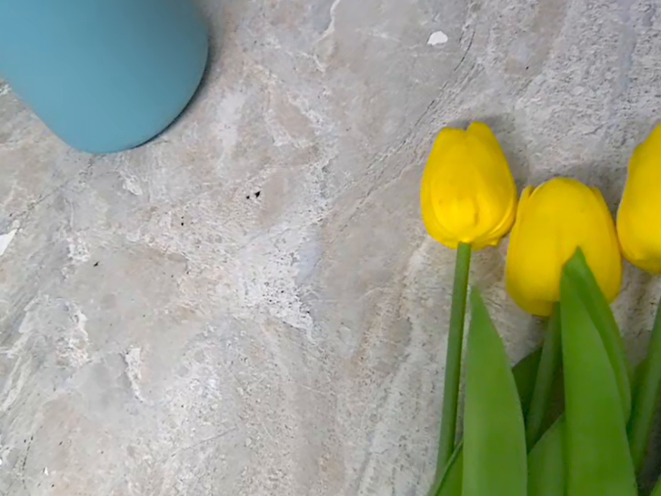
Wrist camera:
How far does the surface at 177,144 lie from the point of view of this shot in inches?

approx. 12.6 in

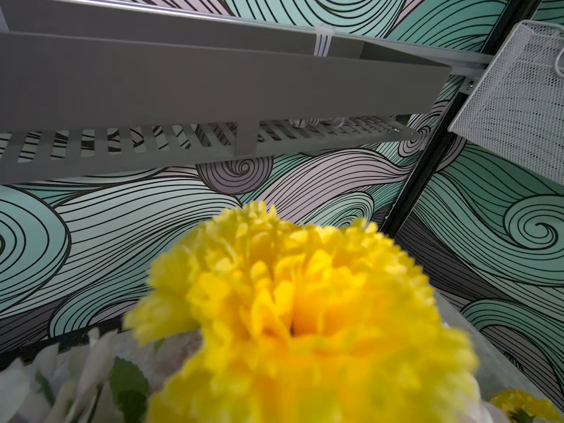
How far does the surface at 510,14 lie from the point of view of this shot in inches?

approx. 17.3 in

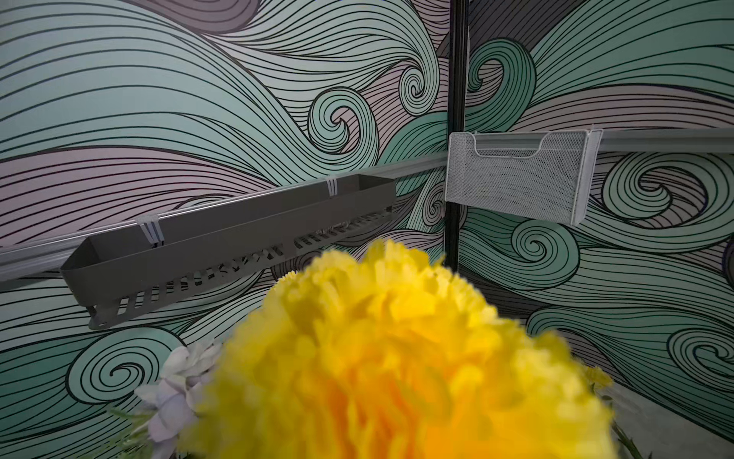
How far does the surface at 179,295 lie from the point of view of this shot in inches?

approx. 10.9 in

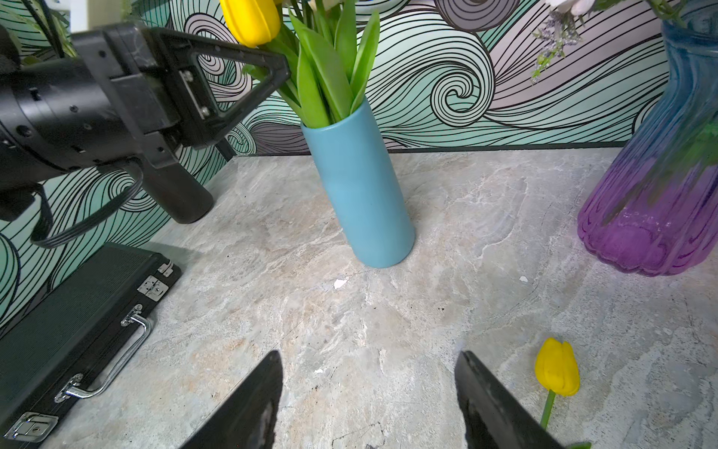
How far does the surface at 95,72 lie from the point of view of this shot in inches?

approx. 5.0 in

